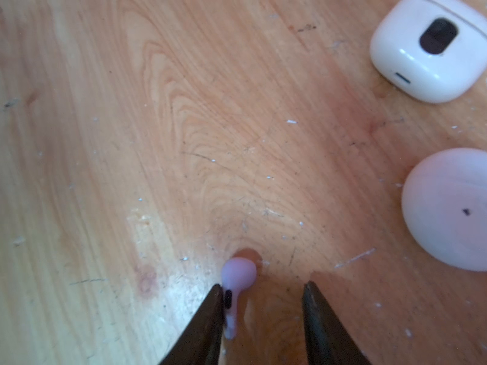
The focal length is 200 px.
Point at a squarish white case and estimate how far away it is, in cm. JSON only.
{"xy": [434, 50], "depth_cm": 9.5}
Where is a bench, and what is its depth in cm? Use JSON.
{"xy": [168, 126], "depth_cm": 12.1}
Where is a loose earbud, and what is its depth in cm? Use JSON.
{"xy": [238, 273], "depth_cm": 9.7}
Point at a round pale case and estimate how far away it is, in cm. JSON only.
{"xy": [470, 208], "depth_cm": 8.3}
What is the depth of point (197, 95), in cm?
12.4
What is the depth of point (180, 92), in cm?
12.5
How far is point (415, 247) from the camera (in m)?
0.101
